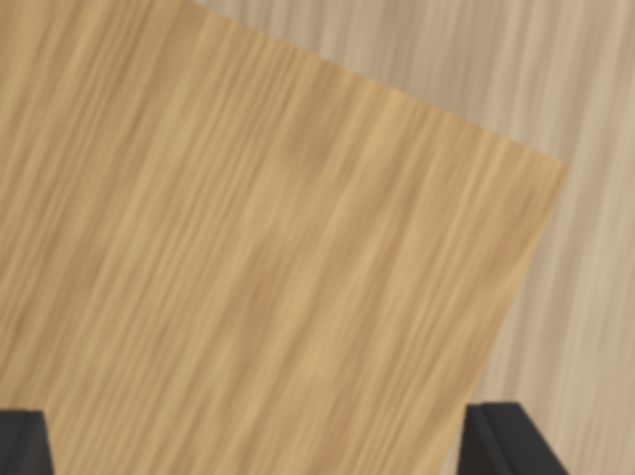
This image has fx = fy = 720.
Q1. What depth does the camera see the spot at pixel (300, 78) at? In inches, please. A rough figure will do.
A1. 9 in

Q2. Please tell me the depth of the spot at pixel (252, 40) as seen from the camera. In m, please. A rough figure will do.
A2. 0.22 m

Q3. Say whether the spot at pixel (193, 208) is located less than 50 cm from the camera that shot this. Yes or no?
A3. yes

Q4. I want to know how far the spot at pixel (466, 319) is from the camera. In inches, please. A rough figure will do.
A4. 9 in

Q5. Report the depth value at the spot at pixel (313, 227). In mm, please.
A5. 228 mm

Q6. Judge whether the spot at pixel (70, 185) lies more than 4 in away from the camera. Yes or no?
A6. yes

